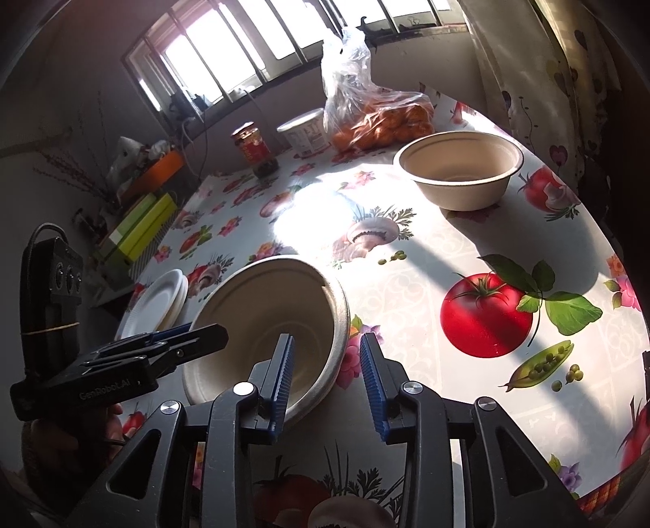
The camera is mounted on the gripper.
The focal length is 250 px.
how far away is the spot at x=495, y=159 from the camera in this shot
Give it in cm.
19.8 cm
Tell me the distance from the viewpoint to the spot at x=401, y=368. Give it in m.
0.091 m
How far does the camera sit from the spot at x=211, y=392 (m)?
0.153 m
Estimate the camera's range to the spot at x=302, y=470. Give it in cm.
12.6 cm
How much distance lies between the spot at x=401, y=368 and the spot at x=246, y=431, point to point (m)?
0.062 m
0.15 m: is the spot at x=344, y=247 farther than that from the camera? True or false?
true
